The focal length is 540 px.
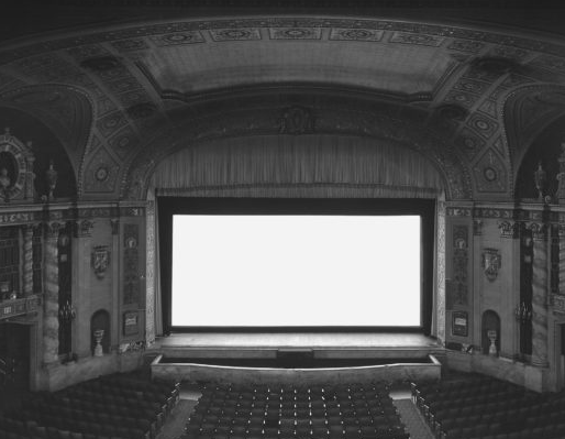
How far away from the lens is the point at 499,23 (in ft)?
35.3

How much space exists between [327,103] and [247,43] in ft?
17.0

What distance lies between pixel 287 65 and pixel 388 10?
18.1ft

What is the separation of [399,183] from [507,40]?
28.2 ft

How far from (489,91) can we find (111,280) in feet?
45.3

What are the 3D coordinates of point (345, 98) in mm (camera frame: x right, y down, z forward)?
(2129, -4061, 18244)

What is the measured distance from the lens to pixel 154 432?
14005 millimetres

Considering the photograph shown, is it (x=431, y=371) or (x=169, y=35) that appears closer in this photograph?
(x=169, y=35)

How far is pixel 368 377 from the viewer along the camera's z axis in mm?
18261

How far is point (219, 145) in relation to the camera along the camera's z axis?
19.6 metres

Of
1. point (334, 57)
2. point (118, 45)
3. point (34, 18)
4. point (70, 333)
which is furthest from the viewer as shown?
point (70, 333)

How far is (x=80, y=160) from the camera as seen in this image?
702 inches

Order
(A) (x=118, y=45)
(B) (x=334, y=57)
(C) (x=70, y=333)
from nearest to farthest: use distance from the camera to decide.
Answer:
(A) (x=118, y=45) < (B) (x=334, y=57) < (C) (x=70, y=333)

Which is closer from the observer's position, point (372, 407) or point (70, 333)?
point (372, 407)

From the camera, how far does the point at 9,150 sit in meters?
16.2

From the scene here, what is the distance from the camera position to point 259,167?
19.7 meters

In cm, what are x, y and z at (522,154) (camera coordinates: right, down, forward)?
(778, -210, 1744)

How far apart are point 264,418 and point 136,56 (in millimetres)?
9821

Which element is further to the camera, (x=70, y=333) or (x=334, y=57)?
(x=70, y=333)

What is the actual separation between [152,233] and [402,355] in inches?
401

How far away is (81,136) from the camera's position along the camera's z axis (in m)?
17.4

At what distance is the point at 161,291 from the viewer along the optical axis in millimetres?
21011

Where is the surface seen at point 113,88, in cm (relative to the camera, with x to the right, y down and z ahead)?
(-475, -368, 1546)
